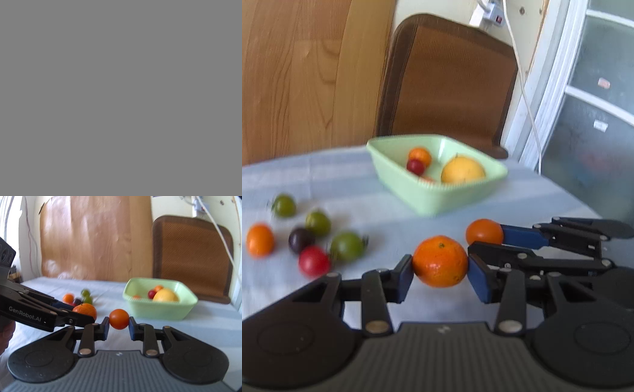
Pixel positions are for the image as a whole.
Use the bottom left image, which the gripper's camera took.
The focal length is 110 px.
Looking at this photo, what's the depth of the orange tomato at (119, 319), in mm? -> 135 mm
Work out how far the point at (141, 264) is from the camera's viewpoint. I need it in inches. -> 18.1 in
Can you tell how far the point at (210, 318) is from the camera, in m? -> 0.216 m
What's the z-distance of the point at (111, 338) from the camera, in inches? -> 7.5 in
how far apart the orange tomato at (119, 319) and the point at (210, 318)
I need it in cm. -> 25.4 cm
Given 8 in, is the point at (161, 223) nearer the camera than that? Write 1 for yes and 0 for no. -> 0
